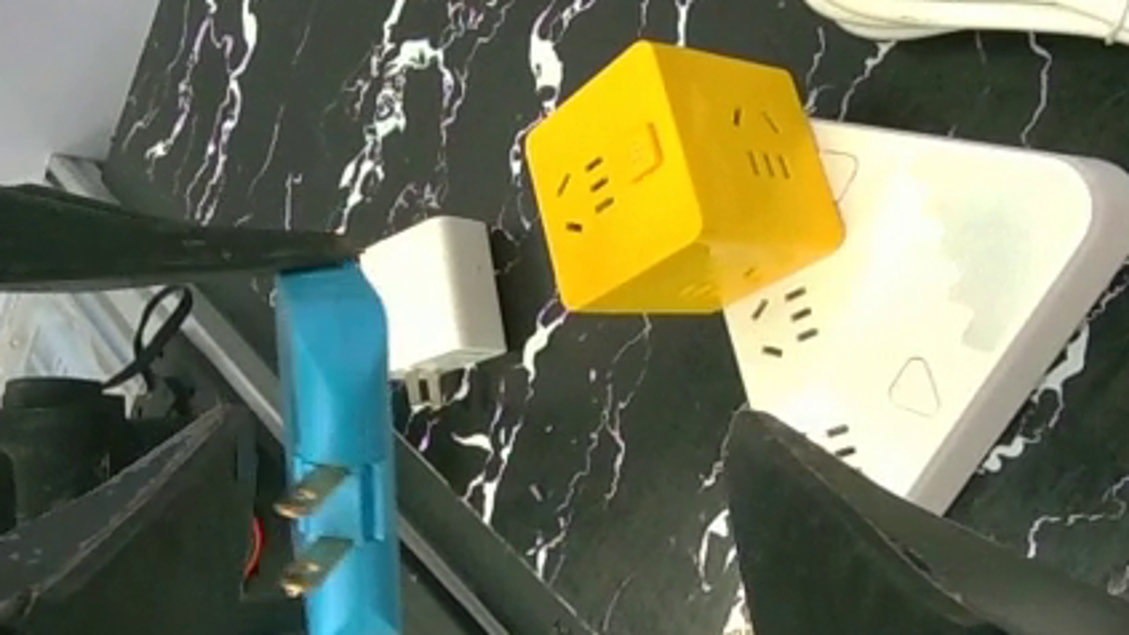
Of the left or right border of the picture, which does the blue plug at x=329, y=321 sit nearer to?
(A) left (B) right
A
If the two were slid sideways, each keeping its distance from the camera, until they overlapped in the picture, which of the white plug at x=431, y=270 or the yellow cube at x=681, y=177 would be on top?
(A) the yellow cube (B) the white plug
A
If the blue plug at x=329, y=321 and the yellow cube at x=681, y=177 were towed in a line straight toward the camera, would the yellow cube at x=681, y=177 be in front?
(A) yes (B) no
B
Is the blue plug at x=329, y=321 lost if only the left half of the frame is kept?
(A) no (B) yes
A
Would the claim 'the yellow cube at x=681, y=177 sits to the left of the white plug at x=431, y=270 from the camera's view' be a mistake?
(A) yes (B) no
A
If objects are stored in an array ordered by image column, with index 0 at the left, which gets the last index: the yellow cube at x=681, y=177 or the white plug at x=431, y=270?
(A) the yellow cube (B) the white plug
A
